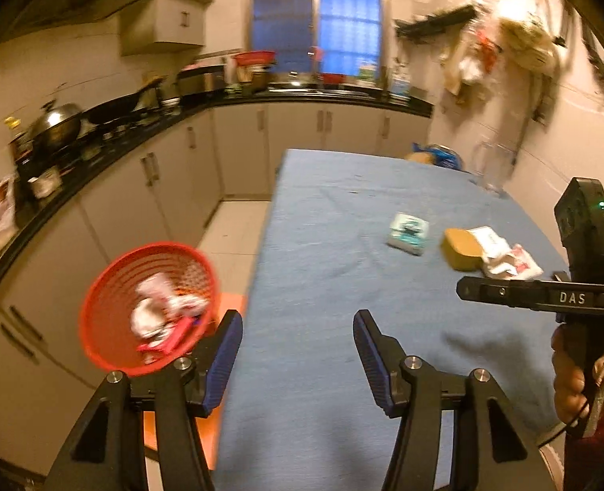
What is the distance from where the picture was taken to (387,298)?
273mm

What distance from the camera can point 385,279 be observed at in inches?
11.61

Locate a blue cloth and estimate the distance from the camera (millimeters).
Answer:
(333, 305), 264 millimeters

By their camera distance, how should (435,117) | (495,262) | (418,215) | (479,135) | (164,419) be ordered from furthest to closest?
(435,117) → (479,135) → (418,215) → (495,262) → (164,419)

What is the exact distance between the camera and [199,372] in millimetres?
70

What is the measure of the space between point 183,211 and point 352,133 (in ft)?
3.669

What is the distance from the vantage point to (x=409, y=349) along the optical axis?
22.0cm

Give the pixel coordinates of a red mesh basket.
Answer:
(101, 305)

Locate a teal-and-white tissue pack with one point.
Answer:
(408,233)

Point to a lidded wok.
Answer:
[57, 123]

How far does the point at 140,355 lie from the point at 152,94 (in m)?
1.687

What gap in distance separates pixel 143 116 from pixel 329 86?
1.348 metres

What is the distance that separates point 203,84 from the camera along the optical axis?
1.203 metres

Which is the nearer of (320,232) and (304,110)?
(320,232)

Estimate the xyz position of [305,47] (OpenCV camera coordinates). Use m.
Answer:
(0.040, -1.629, 1.531)

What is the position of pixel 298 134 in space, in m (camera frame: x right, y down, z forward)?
(-0.021, -0.711, 1.459)

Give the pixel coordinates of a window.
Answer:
(315, 26)

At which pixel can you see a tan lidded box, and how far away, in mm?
(461, 249), 301 mm

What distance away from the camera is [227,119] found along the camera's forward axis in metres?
1.385

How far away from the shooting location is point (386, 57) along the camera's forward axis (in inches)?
57.85

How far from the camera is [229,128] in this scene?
143.0cm

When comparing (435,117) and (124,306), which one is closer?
(124,306)

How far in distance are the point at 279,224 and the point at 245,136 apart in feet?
4.375
